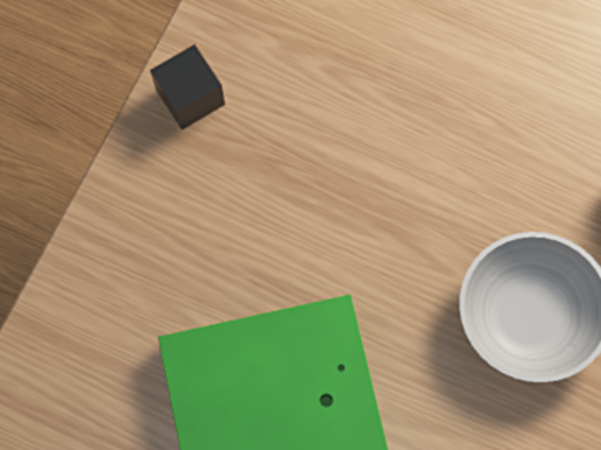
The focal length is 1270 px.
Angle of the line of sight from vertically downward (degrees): 17 deg
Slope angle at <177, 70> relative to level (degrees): 0 deg
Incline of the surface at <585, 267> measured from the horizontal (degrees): 60 deg
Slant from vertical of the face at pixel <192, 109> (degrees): 1 deg
